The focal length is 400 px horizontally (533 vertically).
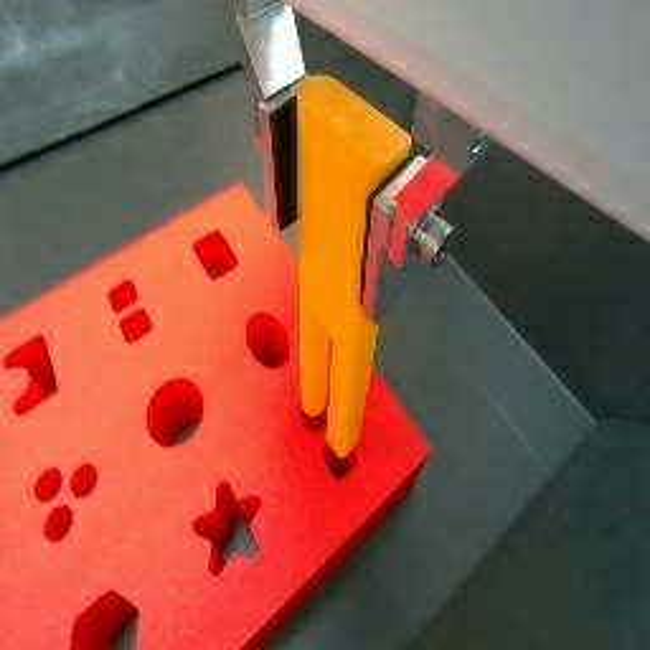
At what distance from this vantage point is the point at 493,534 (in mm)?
264

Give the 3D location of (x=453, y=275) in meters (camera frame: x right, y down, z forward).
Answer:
(0.125, -0.034, 0.364)

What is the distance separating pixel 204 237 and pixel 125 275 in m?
0.062

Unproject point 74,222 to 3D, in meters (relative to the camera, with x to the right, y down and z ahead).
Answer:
(-0.241, -0.077, 0.390)

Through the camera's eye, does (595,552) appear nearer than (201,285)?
Yes

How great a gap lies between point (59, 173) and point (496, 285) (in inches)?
17.67

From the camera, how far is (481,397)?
1.014 feet

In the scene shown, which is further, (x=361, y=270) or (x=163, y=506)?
(x=163, y=506)

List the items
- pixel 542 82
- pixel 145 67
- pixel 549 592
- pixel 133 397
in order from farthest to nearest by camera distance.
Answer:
1. pixel 145 67
2. pixel 133 397
3. pixel 549 592
4. pixel 542 82

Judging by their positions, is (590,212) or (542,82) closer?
(542,82)

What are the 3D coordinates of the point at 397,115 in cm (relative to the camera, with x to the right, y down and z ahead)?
(7.8, -15.3, 38.4)

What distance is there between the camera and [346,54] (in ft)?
1.374

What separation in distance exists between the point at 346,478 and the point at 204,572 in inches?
3.36

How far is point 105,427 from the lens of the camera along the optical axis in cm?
24.1

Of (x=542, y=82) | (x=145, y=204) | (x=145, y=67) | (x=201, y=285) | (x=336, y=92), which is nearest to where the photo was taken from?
(x=542, y=82)

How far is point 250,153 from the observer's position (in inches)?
17.32

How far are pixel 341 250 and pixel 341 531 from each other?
0.430ft

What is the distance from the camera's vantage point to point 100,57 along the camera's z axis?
450 millimetres

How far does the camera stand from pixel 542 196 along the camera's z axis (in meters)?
0.292

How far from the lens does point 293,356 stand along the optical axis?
265mm

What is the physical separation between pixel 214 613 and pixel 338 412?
9.9 cm

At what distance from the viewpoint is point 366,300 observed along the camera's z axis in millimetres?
137

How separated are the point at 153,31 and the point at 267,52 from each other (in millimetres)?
439
